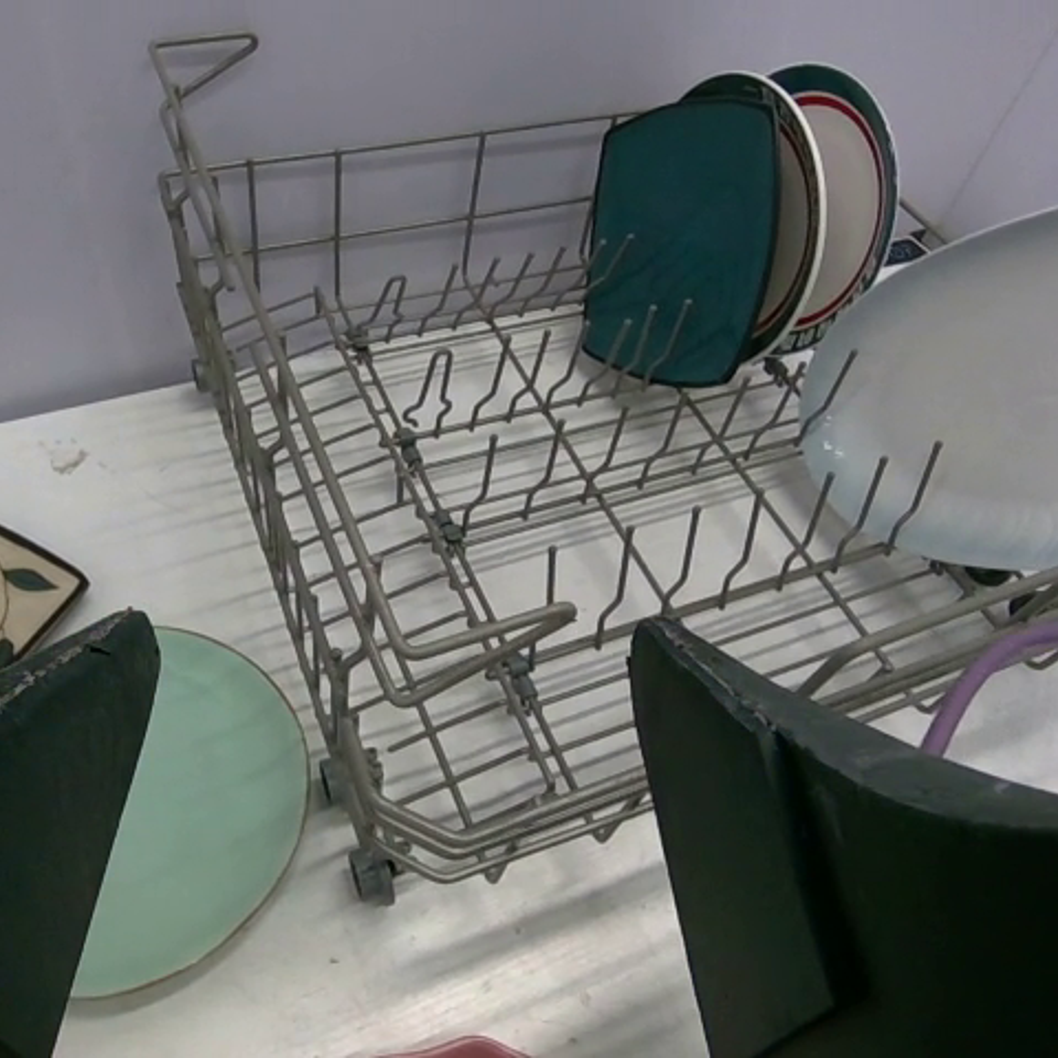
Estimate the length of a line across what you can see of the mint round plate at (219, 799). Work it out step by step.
Actual span ≈ 17.2 cm
Edge pixels: (171, 975), (246, 659)
Span in pixels = √((246 - 171)² + (975 - 659)²) = 325 px
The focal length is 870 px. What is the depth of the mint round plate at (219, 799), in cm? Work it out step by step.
Distance = focal length × actual span / span in pixels = 870 × 17.2 / 325 = 46.0 cm
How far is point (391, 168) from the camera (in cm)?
60.8
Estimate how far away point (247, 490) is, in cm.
55.3
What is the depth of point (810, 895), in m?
0.080
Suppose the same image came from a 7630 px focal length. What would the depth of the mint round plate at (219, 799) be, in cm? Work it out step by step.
Distance = focal length × actual span / span in pixels = 7630 × 17.2 / 325 = 403.8 cm
